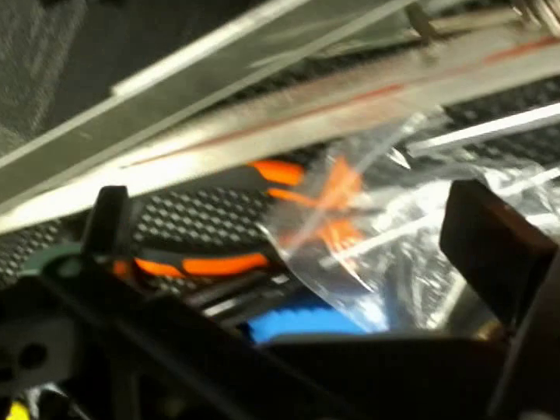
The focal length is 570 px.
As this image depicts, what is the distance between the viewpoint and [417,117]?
284 millimetres

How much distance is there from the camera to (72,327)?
10.9cm

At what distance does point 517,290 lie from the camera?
0.342 ft

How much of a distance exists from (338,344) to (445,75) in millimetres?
206

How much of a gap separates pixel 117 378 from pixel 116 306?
0.013 metres

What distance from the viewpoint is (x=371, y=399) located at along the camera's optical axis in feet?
0.281

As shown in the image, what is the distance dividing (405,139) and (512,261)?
0.519 feet

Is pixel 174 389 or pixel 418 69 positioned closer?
pixel 174 389

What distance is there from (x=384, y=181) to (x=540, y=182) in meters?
0.070

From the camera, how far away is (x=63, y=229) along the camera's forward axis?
324mm

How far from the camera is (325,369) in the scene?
0.089 metres

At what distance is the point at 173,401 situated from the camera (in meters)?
0.084

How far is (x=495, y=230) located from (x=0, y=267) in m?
0.300

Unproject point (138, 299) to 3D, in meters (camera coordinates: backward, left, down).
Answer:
(-0.095, 0.024, 0.015)

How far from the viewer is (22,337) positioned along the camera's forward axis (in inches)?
4.22

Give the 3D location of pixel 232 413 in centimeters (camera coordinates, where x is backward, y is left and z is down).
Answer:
(-7.4, 0.6, 2.6)

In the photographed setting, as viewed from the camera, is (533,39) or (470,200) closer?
(470,200)

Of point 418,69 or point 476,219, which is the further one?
point 418,69

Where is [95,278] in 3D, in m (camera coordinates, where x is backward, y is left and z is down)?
(-0.108, 0.036, 0.013)

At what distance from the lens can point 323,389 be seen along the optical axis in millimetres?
78

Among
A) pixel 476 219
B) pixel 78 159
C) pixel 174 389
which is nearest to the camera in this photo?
pixel 174 389

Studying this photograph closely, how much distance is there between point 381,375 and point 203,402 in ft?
0.093

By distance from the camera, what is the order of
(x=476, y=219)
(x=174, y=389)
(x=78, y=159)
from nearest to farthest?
1. (x=174, y=389)
2. (x=476, y=219)
3. (x=78, y=159)
